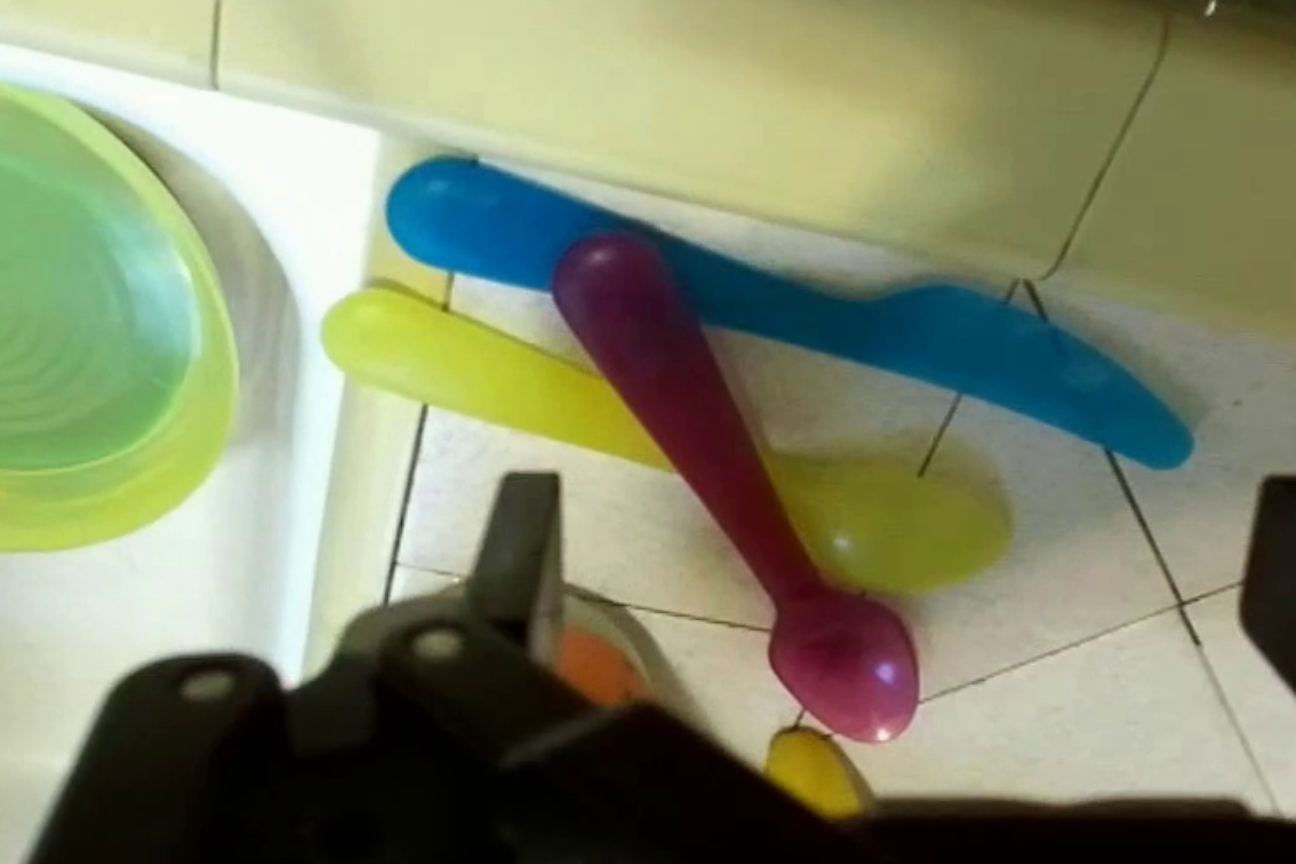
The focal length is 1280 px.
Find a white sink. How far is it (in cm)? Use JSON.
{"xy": [61, 664], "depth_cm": 55.5}
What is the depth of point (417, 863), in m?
0.117
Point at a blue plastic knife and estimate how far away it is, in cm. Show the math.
Position in the image: (791, 300)
Opposite edges: (390, 190), (1169, 407)
Apparent size = sqrt((1169 - 390)^2 + (407 - 190)^2) = 809 px
Real size ≈ 16.4 cm
Depth = focal length * real size / apparent size = 1280 * 16.4 / 809 = 25.9 cm
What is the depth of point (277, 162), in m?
0.245
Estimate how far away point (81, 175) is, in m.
0.366
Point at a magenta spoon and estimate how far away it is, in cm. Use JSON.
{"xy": [697, 427], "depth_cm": 25.3}
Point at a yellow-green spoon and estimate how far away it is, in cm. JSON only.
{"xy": [904, 523], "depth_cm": 28.7}
